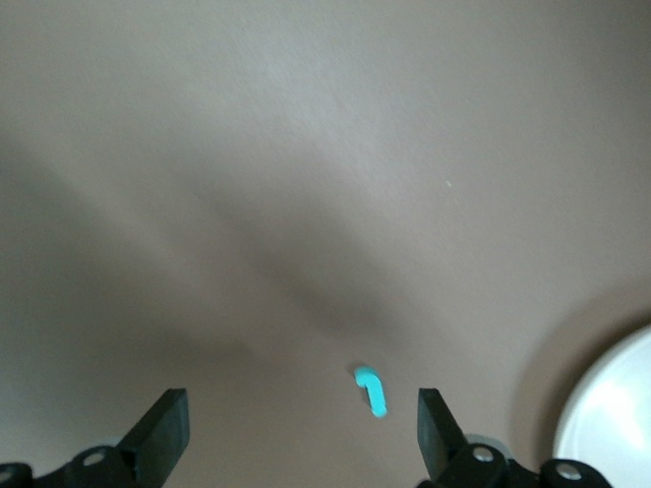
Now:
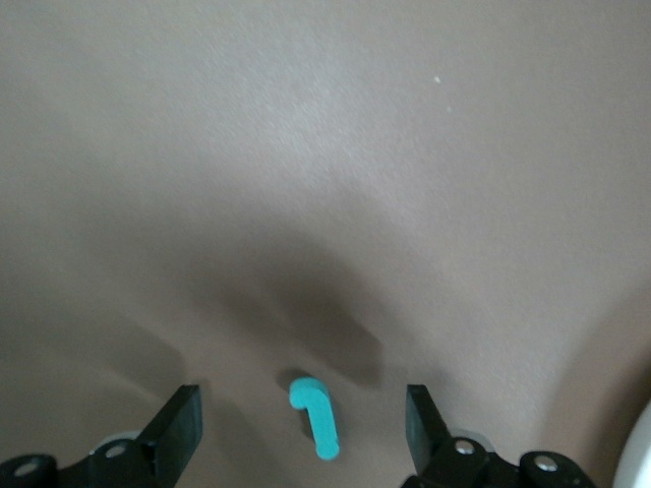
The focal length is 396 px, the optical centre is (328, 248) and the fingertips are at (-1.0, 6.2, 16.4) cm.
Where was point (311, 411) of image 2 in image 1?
[369, 388]
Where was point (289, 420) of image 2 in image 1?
[355, 393]
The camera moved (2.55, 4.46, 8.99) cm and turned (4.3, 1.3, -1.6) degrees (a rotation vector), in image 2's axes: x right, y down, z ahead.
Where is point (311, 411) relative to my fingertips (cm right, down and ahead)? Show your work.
Match in image 1: (369, 388)
Lens distortion: small
Without the rotation = (369, 388) rotated by (-4.3, -1.3, 1.6) degrees = (357, 423)
Disparity in x = 357 − 311 = 46 px
Pixels from centre = 357 − 328 = 29 px
Depth = (focal length × move right − pixels from centre × move ahead) ÷ disparity = (396 × 2.55 − 29 × 8.99) ÷ 46 = (1009.8 − 260.71) ÷ 46 = 749.09 ÷ 46 = 16.3 cm
Right of the camera = (x − centre x) × depth ÷ focal length = (311 − 328) × 16.3 ÷ 396 = -0.7 cm
Down from the camera = (y − centre y) × depth ÷ focal length = (411 − 248) × 16.3 ÷ 396 = 6.7 cm
From the fingertips = (right, down, depth) − fingertips = (-0.7, 6.7, 16.3) − (-1.0, 6.2, 16.4) = (0.3, 0.5, -0.1) cm
Between the fingers? yes
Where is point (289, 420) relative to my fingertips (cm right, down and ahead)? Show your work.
Match in image 1: (355, 393)
Lens distortion: small
Without the rotation = (355, 393) rotated by (-4.3, -1.3, 1.6) degrees = (342, 428)
Disparity in x = 342 − 289 = 53 px
Pixels from centre = 342 − 328 = 14 px
Depth = (focal length × move right − pixels from centre × move ahead) ÷ disparity = (396 × 2.55 − 14 × 8.99) ÷ 53 = (1009.8 − 125.86) ÷ 53 = 883.94 ÷ 53 = 16.7 cm
Right of the camera = (x − centre x) × depth ÷ focal length = (289 − 328) × 16.7 ÷ 396 = -1.6 cm
Down from the camera = (y − centre y) × depth ÷ focal length = (420 − 248) × 16.7 ÷ 396 = 7.3 cm
From the fingertips = (right, down, depth) − fingertips = (-1.6, 7.3, 16.7) − (-1.0, 6.2, 16.4) = (-0.6, 1.1, 0.3) cm
Between the fingers? maybe
